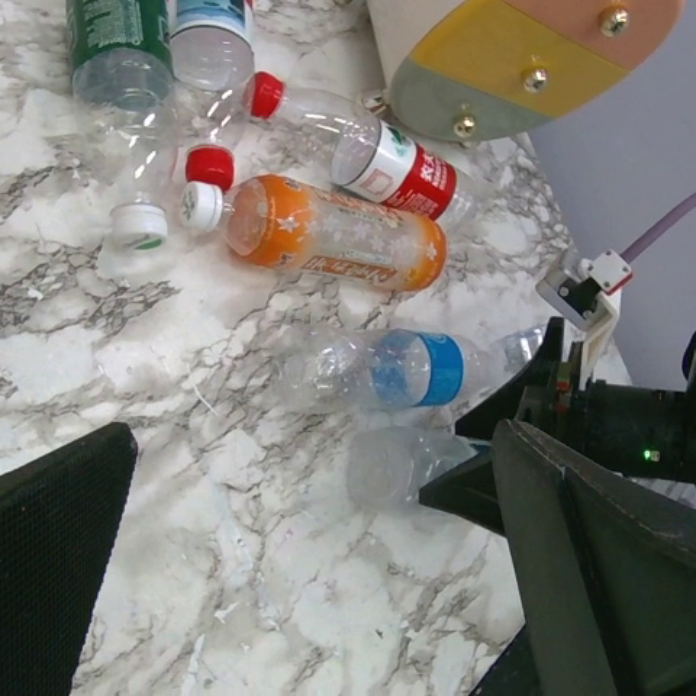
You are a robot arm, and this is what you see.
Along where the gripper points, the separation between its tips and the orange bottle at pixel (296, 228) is 257 millimeters.
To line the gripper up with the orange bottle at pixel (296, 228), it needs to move 21 millimeters to the left.
